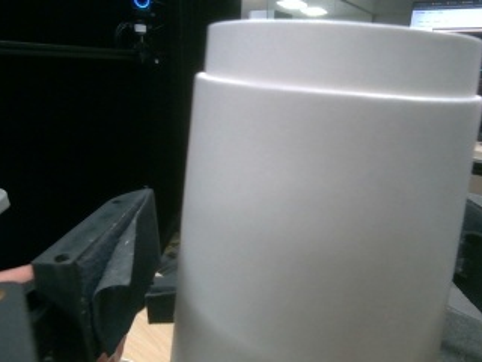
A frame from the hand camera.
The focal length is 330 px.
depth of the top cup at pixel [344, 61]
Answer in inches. roughly 2.2 inches
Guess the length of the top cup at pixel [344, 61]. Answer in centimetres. roughly 5.6 centimetres
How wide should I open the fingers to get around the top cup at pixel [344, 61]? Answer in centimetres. roughly 1.1 centimetres
